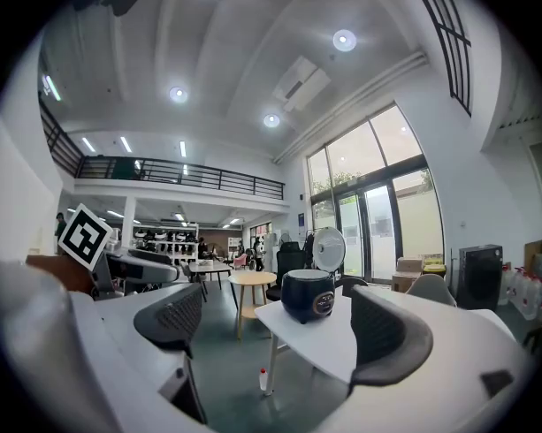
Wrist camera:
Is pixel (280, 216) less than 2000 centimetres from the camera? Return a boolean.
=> true
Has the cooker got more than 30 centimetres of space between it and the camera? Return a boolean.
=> true
